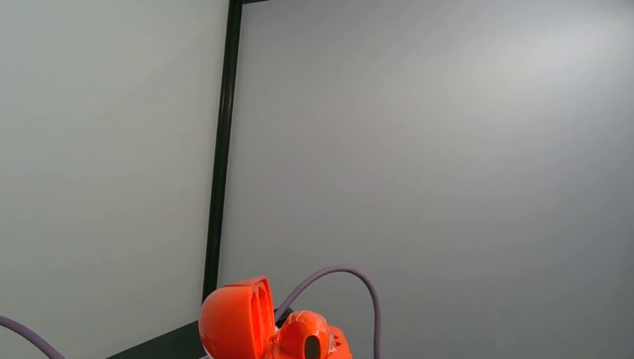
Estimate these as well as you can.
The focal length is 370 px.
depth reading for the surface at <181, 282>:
1010 mm
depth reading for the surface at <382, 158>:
890 mm
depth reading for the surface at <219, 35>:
1057 mm
